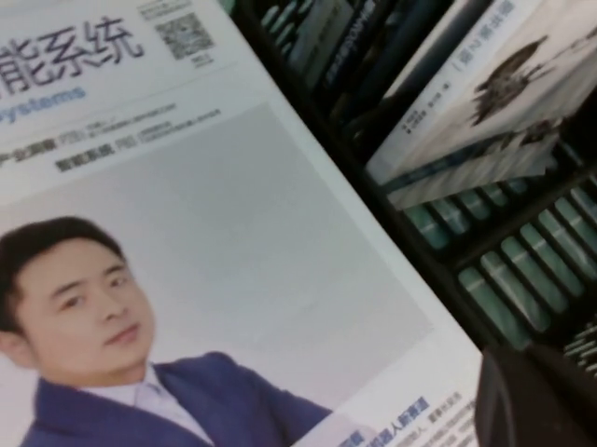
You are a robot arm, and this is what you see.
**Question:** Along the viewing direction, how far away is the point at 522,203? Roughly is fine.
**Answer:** 37cm

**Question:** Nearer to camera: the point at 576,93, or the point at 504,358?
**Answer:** the point at 504,358

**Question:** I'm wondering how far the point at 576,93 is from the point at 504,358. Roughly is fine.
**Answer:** 28cm

